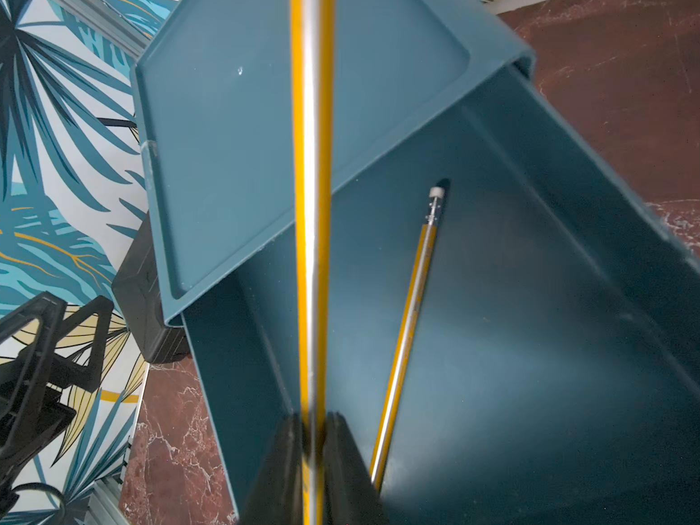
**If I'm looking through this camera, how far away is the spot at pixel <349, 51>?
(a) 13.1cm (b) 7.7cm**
(a) 13.1cm

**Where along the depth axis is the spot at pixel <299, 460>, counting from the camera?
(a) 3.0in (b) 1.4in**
(a) 3.0in

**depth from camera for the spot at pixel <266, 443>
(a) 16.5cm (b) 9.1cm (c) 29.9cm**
(a) 16.5cm

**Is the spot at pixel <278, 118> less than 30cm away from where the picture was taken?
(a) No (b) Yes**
(b) Yes

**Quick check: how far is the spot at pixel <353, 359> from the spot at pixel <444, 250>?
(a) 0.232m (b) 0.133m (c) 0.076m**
(c) 0.076m

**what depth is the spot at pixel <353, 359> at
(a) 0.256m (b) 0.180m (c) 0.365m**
(b) 0.180m

